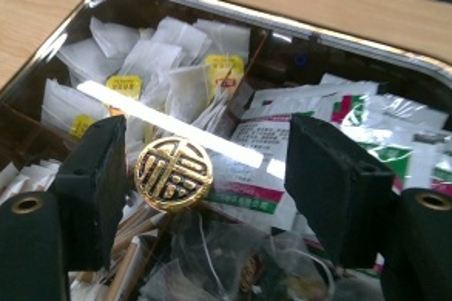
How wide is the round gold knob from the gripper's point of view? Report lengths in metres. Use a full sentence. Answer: The true width of the round gold knob is 0.032 m.
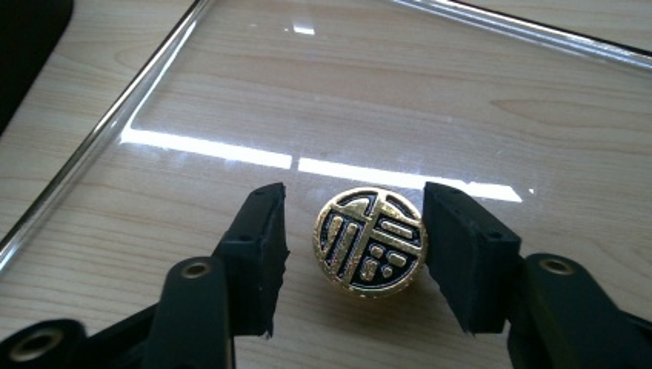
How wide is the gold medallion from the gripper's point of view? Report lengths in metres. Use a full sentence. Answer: The true width of the gold medallion is 0.028 m.
